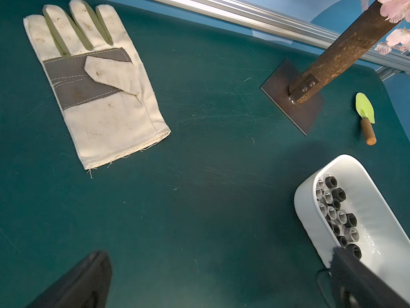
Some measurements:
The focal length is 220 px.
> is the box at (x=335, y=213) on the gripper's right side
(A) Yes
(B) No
A
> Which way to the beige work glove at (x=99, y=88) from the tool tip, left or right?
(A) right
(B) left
B
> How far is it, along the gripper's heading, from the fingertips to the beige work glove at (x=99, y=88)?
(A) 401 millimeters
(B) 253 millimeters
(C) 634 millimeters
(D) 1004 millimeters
B
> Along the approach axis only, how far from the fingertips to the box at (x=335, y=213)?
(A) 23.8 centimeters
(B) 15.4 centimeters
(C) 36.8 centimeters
A
